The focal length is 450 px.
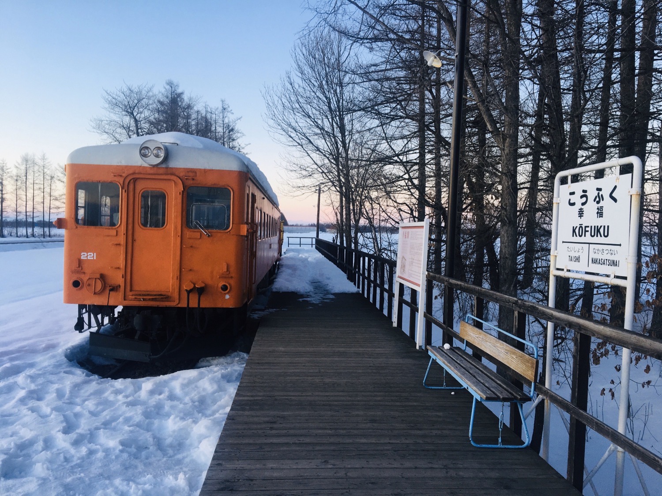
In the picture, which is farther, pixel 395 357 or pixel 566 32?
pixel 566 32

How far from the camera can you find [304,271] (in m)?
18.4

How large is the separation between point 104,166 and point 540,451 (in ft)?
21.2

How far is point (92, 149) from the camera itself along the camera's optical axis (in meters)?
6.51

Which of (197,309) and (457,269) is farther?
(457,269)

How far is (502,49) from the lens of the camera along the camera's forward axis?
798 centimetres

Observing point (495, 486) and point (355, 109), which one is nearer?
point (495, 486)

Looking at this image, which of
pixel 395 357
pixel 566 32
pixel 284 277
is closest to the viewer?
pixel 395 357

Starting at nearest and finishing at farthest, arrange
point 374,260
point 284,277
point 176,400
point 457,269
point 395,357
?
point 176,400, point 395,357, point 374,260, point 457,269, point 284,277

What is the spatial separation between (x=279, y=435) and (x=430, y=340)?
3128 mm

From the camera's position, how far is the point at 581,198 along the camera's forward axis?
3512mm

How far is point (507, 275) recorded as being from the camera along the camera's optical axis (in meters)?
8.28

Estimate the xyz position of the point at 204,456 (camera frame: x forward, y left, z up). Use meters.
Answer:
(3.74, 1.06, -1.75)

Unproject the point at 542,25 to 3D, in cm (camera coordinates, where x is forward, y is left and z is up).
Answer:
(782, -370, 389)

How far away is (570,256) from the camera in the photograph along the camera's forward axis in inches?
143

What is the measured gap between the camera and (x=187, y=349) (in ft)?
25.5

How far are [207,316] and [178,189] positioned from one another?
1.97 m

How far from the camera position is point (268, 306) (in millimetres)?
9922

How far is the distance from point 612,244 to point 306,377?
332 centimetres

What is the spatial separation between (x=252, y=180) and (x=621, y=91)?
7.34 meters

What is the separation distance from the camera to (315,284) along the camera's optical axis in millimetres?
14266

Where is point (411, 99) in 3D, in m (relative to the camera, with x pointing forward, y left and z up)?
(10.63, -1.93, 3.54)

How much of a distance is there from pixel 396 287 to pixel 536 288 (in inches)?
220
